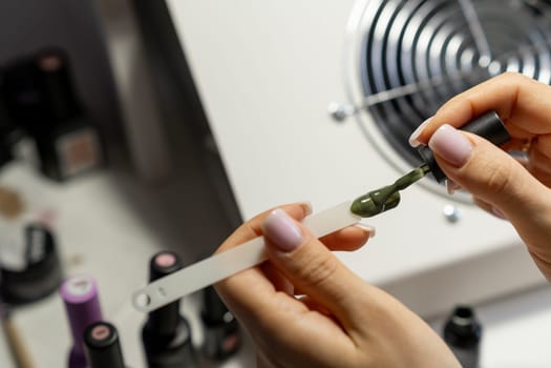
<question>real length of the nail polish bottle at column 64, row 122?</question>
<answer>About 3.0 in</answer>
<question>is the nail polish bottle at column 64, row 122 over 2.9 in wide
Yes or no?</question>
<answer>No</answer>
